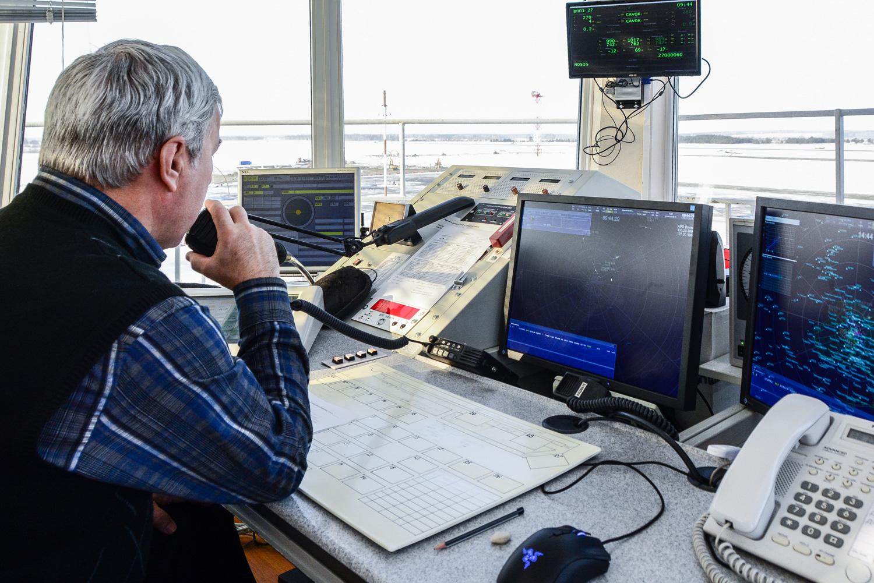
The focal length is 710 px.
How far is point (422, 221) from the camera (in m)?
1.943
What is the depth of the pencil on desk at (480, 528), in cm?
90.1
